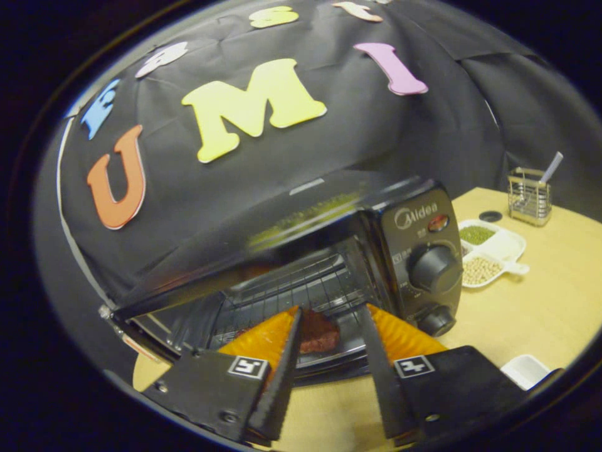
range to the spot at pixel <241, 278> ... 0.103m.
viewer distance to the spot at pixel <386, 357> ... 0.067m.
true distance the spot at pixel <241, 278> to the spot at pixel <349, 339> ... 0.139m.
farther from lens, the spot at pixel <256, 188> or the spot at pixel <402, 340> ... The spot at pixel <256, 188>.
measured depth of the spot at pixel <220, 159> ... 0.449m.
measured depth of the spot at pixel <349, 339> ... 0.166m.
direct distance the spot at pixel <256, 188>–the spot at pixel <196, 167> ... 0.177m.
